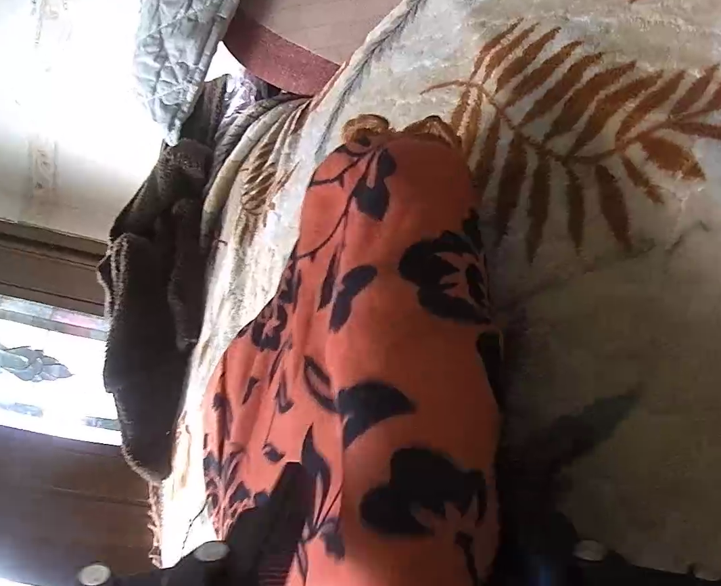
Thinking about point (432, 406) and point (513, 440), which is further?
point (513, 440)

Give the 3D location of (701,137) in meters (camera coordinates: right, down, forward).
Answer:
(0.104, -0.056, 0.092)

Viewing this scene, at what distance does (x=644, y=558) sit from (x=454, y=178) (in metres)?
0.131

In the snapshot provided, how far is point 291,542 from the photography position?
0.090 m

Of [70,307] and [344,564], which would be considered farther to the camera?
[70,307]

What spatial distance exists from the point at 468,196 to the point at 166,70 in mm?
472

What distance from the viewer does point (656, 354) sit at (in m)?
0.094

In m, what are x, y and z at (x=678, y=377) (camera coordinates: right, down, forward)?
(0.085, 0.019, 0.086)

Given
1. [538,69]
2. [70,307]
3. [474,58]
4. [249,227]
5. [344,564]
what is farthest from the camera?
[70,307]

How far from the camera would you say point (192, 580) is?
2.48 inches

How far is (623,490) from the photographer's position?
0.088m

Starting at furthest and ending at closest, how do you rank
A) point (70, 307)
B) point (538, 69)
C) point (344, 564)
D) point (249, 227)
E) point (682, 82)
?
point (70, 307) → point (249, 227) → point (538, 69) → point (682, 82) → point (344, 564)

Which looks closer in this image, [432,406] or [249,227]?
[432,406]

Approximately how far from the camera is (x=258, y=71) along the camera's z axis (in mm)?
506

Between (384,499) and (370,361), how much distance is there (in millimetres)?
34

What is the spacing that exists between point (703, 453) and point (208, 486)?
261 millimetres

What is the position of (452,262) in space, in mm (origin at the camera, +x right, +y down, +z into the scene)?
(26, -9, 116)

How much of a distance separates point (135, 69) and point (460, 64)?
1.461 feet

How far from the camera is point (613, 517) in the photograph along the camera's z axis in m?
0.088

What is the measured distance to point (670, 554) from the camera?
0.226 ft

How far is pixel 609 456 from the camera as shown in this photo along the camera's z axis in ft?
0.316

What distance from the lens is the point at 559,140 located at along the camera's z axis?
0.146m

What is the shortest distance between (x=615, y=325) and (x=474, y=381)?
0.051 metres
